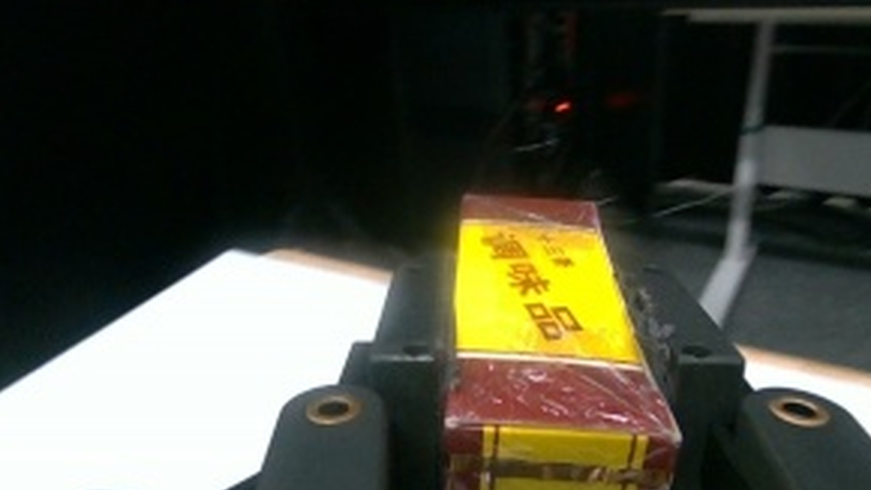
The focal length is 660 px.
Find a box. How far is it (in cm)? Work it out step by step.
Location: (563, 434)
Edge pixels: (445, 417), (673, 422)
Size in the image = √((673 − 445)² + (422 − 417)²) = 228 px
Real size ≈ 2.5 cm
Distance from the camera = focal length × real size ÷ size in the image = 660 × 2.5 ÷ 228 = 7.2 cm
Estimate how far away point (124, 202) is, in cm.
128.3
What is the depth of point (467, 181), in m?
1.732
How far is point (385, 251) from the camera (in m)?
1.753
